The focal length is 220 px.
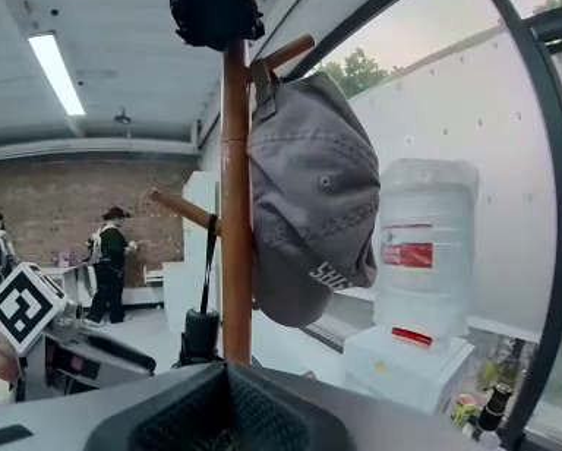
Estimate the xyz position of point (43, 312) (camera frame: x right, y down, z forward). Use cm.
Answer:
(-22.5, 7.9, 12.5)

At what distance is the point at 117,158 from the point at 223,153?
3.559m

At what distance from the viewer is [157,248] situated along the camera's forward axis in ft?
9.722

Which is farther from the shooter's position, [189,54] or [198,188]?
[198,188]

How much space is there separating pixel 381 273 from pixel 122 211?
3327mm

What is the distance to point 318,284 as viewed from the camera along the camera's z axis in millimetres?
216

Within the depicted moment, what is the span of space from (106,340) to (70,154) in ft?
12.262

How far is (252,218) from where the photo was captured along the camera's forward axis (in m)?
0.216

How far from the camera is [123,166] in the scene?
2.771 meters

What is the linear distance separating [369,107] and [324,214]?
1.427 metres

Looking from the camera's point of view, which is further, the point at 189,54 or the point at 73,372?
the point at 189,54

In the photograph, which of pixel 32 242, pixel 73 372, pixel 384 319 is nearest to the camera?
pixel 73 372

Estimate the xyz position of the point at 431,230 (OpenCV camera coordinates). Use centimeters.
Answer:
(34.5, 0.4, 48.4)

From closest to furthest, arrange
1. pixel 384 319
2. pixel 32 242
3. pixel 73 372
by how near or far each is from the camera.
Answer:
pixel 73 372 < pixel 384 319 < pixel 32 242

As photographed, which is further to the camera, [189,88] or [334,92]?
[189,88]

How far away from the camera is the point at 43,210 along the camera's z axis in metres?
2.058

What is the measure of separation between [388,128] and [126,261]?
3.376 m

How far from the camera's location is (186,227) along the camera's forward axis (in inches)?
109.63

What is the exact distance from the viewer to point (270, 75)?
0.729 feet

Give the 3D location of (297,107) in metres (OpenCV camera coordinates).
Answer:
(0.017, -0.098, 0.181)

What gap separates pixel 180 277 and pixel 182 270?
9.2 cm

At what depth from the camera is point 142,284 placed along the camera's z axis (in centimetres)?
275.6

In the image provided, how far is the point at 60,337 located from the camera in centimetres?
13.7
